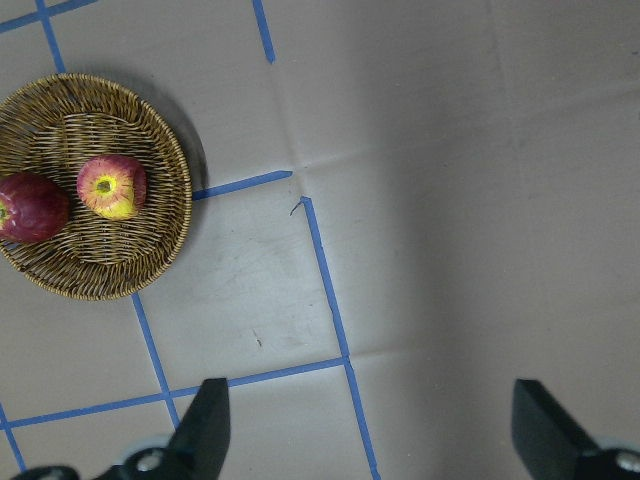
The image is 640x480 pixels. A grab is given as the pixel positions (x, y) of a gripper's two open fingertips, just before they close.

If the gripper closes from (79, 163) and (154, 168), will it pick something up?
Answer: Yes

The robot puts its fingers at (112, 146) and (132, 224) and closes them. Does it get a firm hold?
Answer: Yes

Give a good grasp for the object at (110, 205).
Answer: [[114, 145], [115, 225]]

